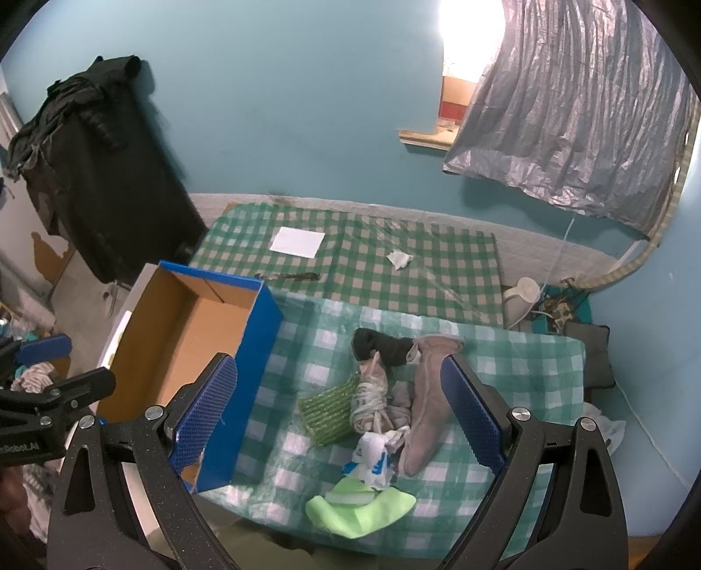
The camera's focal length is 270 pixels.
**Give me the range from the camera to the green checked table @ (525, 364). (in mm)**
The depth is 365 mm.

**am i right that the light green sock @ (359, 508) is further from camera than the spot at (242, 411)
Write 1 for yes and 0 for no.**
0

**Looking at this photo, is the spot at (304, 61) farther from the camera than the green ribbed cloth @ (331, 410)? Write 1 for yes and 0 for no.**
1

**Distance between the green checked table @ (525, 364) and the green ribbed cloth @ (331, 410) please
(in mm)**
They're about 332 mm apart.

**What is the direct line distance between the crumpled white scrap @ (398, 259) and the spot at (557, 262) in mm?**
Looks like 769 mm.

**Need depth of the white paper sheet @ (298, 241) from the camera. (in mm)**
990 mm.

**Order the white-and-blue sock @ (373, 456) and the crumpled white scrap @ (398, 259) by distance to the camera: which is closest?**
Looks like the white-and-blue sock.

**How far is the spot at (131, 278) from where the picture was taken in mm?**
It's roughly 1008 mm from the lens.

